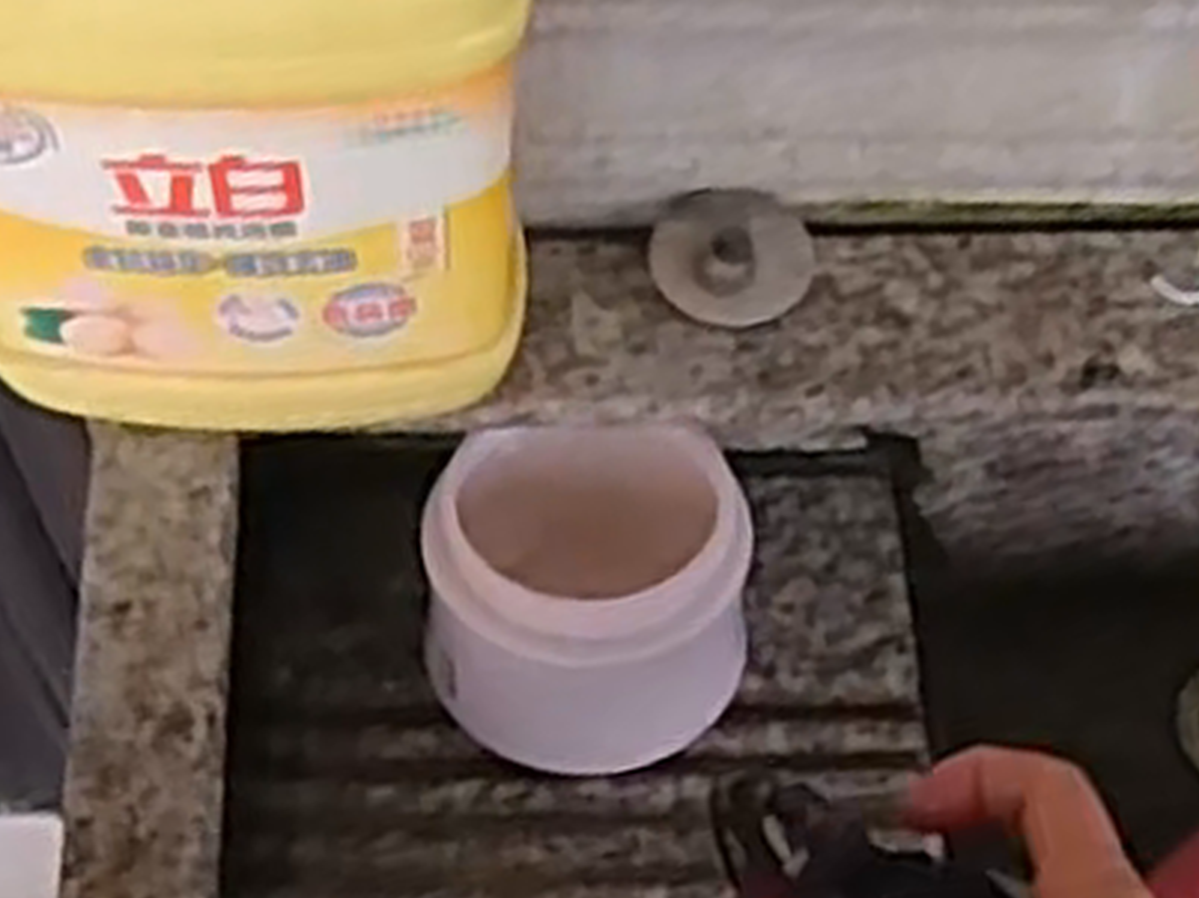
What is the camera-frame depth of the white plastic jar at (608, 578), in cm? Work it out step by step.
Edges: (587, 424), (587, 779)
Actual size parallel to the image plane: about 10.7 cm
Size in pixels = 779 - 424 = 355 px
Focal length: about 1990 px
Depth = focal length * actual size / size in pixels = 1990 * 10.7 / 355 = 60.0 cm
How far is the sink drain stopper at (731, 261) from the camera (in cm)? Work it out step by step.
Edges: (646, 261), (816, 261)
Actual size parallel to the image plane: about 4.9 cm
Size in pixels = 816 - 646 = 170 px
Depth = focal length * actual size / size in pixels = 1990 * 4.9 / 170 = 57.4 cm
